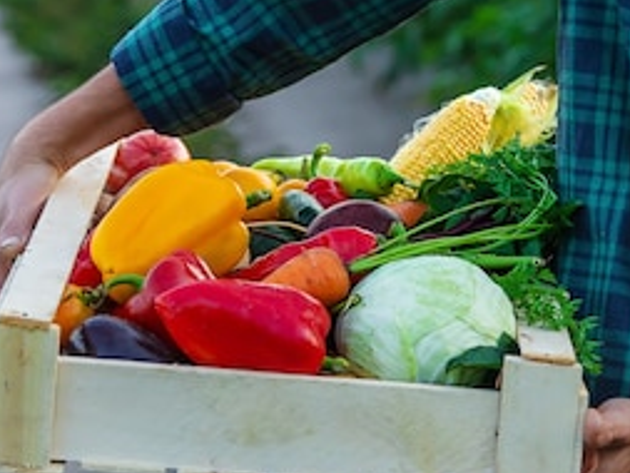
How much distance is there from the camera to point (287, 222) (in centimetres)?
244

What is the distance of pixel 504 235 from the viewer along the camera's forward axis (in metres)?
2.23

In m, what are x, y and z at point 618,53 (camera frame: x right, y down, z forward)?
(0.29, -0.18, 2.25)

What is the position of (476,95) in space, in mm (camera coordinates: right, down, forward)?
(180, -156, 2582)

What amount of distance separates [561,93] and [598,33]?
73 mm

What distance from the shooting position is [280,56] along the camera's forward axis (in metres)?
2.29

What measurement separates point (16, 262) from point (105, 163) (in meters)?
0.25

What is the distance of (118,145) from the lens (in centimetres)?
258

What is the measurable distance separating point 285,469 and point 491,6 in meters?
5.24

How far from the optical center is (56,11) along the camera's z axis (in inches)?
514

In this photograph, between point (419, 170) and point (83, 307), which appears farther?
point (419, 170)

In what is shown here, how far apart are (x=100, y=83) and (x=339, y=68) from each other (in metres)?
8.95

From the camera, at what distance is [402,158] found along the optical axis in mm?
2620

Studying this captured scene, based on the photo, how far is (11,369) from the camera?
1.98 meters

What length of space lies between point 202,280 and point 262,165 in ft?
1.97

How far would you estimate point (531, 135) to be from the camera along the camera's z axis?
2505 millimetres

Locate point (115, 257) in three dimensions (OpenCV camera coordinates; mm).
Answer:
(-189, 20, 2228)

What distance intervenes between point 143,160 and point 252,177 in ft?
0.48

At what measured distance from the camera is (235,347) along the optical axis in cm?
201

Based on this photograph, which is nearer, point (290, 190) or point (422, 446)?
point (422, 446)
